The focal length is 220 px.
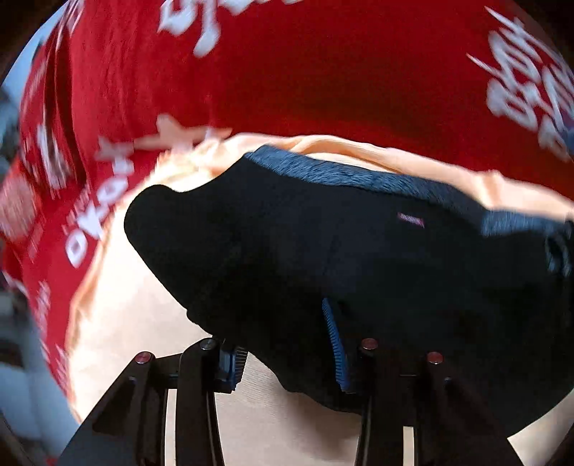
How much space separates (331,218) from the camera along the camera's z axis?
0.146 meters

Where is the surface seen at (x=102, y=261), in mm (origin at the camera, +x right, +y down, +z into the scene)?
(-228, 22, 199)

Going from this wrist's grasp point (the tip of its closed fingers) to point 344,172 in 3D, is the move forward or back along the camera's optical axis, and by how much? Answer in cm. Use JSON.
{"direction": "forward", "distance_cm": 2.8}

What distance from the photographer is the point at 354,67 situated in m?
0.134

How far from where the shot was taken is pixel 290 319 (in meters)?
0.121

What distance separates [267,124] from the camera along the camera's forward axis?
0.674 feet

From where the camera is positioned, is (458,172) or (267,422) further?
(458,172)

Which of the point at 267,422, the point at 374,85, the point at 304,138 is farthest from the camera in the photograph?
the point at 304,138

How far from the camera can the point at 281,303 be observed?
12.6 cm

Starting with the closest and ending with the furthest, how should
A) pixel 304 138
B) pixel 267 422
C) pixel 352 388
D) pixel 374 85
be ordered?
pixel 352 388 < pixel 267 422 < pixel 374 85 < pixel 304 138

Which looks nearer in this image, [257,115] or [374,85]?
[374,85]

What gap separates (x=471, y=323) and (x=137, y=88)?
39.3 centimetres

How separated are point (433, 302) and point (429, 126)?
158mm

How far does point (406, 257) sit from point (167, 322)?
0.604ft

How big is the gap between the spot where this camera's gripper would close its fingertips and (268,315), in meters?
0.016

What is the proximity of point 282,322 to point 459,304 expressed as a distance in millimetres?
118

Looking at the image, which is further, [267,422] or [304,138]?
[304,138]

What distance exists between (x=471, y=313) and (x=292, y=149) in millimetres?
204

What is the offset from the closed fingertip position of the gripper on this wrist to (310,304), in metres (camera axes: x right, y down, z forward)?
(0.013, 0.000, -0.006)

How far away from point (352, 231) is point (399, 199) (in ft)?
0.157

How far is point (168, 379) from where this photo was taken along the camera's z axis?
0.064 meters

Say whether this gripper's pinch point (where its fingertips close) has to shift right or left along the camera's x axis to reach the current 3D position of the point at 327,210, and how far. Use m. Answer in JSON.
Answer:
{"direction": "right", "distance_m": 0.027}

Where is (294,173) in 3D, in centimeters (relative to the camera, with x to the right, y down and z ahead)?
(0.5, -5.5, 16.8)

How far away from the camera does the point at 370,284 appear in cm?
12.6

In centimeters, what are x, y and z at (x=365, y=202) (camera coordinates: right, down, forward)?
(5.4, -2.9, 14.9)

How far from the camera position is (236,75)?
0.157 m

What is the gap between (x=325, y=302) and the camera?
0.391 feet
